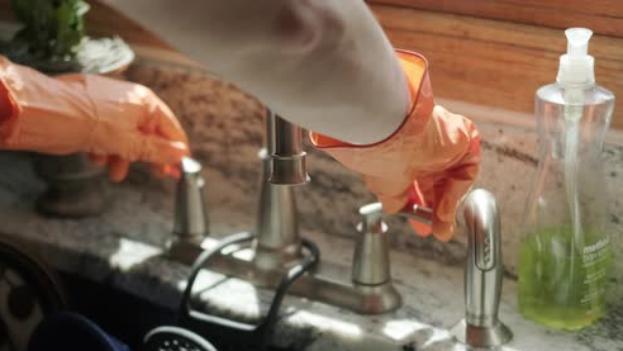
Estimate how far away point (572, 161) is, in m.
0.93
